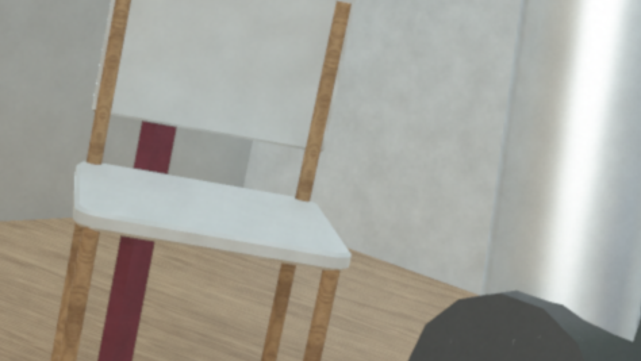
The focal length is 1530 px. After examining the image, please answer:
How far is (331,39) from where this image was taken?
2.698 m

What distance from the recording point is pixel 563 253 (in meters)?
0.639

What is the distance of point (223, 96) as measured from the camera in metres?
2.699

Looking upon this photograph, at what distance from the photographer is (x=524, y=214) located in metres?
0.646

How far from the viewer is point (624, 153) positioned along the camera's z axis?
0.636 m

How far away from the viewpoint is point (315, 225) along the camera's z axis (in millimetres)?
2557

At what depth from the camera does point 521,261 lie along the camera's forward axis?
64.7 cm

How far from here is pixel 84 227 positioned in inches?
91.15
